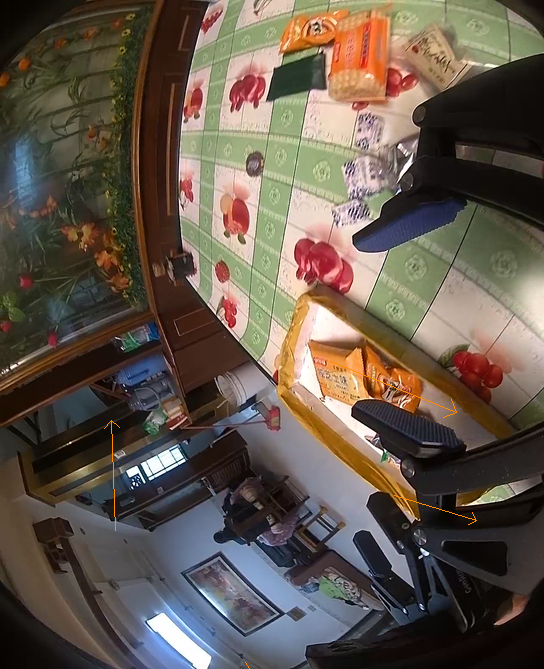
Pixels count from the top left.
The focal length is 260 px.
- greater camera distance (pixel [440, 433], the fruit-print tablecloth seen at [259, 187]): The fruit-print tablecloth seen at [259, 187].
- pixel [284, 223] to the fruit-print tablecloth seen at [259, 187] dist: 6.6 centimetres.
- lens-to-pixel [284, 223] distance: 30.1 centimetres.
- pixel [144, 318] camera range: 130.4 centimetres.
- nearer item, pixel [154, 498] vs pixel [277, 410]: Pixel [277, 410].
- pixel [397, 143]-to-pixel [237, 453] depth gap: 335.8 centimetres.
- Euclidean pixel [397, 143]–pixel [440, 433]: 19.8 centimetres.
